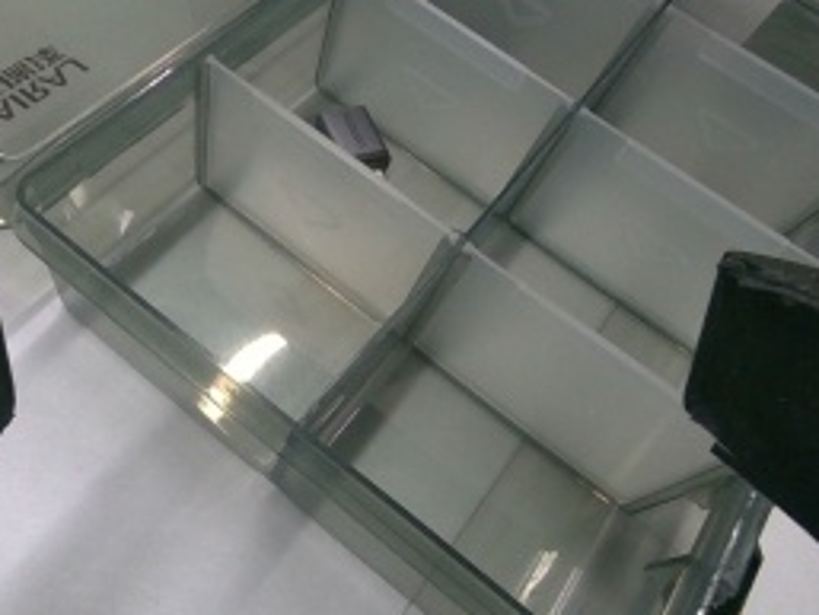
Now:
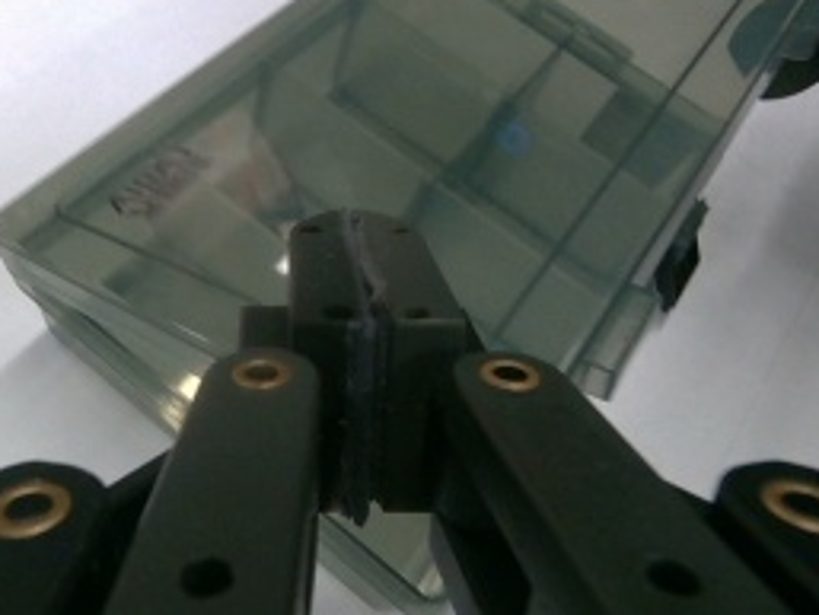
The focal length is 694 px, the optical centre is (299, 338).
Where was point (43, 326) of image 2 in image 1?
[67, 314]
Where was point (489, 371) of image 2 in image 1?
on the gripper
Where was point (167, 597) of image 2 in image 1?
on the gripper
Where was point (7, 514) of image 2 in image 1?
on the gripper
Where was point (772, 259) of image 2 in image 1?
out of view
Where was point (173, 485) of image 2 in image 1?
on the gripper
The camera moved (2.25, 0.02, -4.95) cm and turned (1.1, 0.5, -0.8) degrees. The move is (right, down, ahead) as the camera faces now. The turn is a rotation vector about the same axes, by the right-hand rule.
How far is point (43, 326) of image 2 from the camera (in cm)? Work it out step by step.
Match in image 1: (67, 314)
Lens distortion: small
Without the rotation = (67, 314) rotated by (-1.1, -0.5, 0.8) degrees = (61, 324)
Parallax in x = 61 − 43 = 18 px
Pixels from centre = 61 − 299 = -238 px
Depth = (focal length × move right − pixels from centre × move ahead) ÷ parallax = (694 × 2.25 − (-238) × (-4.95)) ÷ 18 = (1561.5 − 1178.1) ÷ 18 = 383.4 ÷ 18 = 21.3 cm
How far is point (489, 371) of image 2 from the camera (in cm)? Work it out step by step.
Match in image 1: it moves with the camera, so can't triangulate
Depth by eye ≈ 8.2 cm
